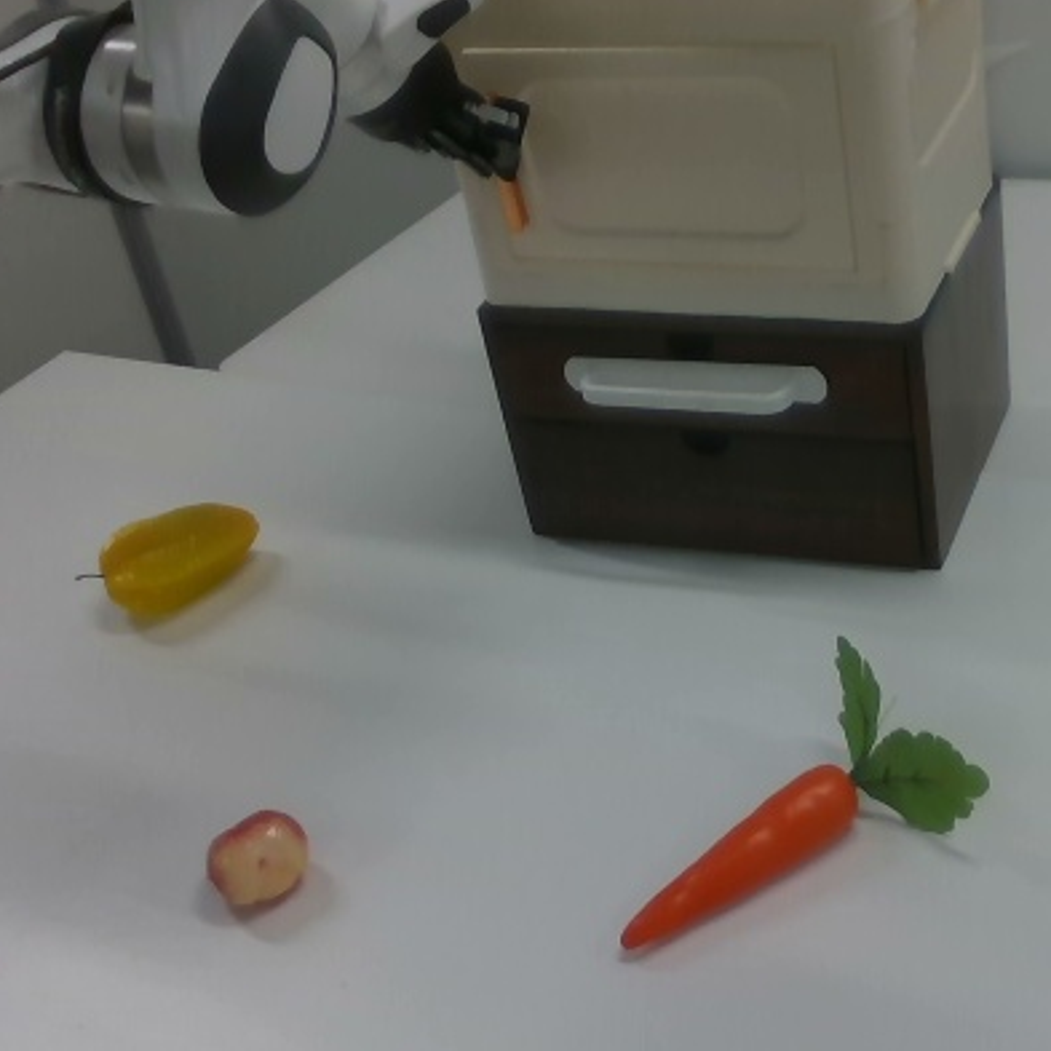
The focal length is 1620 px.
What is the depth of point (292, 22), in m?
0.83
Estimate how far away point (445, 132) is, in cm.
103.5
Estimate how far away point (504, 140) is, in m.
1.04
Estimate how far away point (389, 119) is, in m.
0.98
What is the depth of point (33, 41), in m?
0.85
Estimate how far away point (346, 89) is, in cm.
92.8
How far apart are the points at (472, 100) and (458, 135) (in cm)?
3.3
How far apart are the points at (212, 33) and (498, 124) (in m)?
0.25
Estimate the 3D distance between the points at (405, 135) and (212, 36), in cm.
19.9
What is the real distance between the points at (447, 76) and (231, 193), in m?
0.20
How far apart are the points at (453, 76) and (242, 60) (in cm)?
20.1
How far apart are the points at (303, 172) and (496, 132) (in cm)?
20.3
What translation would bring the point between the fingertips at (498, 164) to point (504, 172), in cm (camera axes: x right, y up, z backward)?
0.7, -1.0, 1.8
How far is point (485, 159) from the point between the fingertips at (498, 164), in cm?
4.9
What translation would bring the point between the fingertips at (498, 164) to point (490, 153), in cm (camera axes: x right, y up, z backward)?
0.3, -0.4, 5.2
